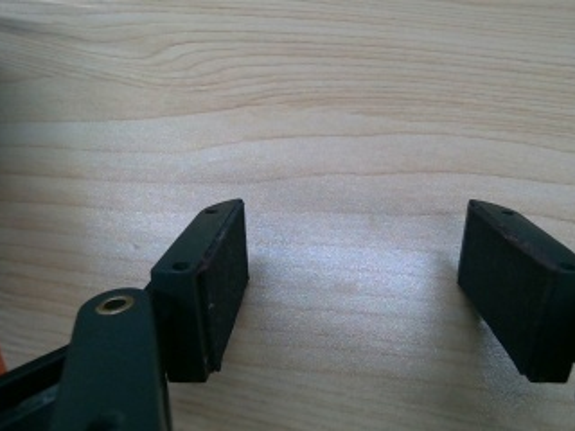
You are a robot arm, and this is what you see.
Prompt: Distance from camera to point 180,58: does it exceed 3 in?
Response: Yep.

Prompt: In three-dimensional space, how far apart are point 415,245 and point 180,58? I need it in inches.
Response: ~4.4 in.

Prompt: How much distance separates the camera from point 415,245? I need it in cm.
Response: ~10.9 cm.

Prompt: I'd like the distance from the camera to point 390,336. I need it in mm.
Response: ~98 mm.

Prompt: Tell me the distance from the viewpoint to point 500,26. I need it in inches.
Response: ~5.9 in.

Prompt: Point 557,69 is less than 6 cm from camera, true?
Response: Nope.

